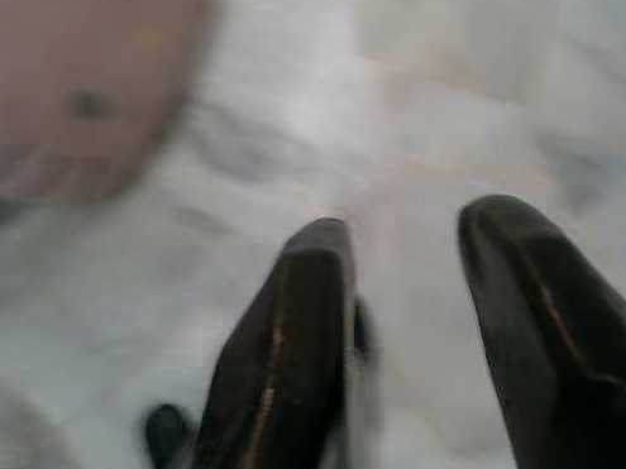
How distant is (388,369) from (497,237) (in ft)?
1.887

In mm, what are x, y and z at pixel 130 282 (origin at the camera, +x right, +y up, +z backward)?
(-262, -69, -757)

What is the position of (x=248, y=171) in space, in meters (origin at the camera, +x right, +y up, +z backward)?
(-0.087, 0.086, -0.697)

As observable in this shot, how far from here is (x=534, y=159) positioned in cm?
62.0

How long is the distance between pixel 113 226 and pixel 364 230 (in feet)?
1.248

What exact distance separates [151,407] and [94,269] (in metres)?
0.218

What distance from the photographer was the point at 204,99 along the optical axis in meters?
0.732

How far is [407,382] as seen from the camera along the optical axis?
0.618 meters

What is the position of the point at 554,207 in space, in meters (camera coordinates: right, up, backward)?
(0.293, 0.032, -0.604)

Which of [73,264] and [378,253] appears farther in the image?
[73,264]

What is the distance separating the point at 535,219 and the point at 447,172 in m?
0.573

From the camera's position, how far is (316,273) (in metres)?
0.070

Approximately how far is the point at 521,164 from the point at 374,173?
0.601 ft

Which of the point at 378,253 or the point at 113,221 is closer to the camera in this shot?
the point at 378,253

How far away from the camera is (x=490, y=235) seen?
0.080m

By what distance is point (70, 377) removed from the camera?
764mm

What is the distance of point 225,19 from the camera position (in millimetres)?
746

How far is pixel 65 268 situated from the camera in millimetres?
785

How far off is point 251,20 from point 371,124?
247 mm

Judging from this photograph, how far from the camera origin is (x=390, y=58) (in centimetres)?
68.0
